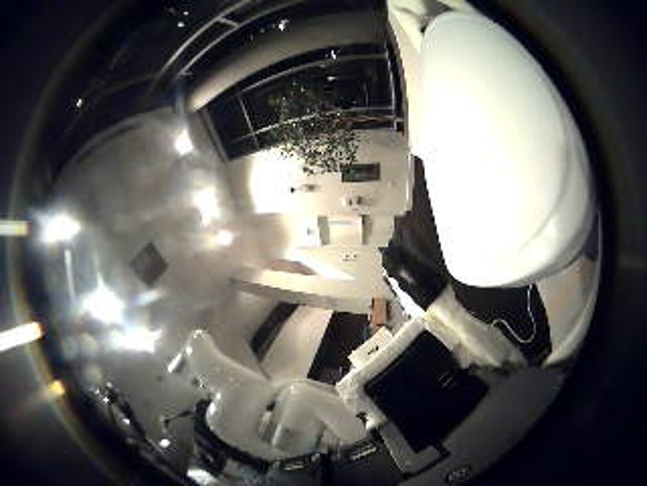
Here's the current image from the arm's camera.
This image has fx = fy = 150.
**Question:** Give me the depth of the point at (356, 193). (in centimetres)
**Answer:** About 288.6 cm.

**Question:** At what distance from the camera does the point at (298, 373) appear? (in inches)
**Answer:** It's 108.0 in away.

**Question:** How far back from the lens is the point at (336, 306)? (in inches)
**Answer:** It's about 118.5 in away.

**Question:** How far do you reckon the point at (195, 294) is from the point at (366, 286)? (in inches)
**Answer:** The distance is about 137.3 in.

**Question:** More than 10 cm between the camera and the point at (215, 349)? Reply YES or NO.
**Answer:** YES.

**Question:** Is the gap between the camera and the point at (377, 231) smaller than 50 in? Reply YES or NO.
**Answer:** NO.

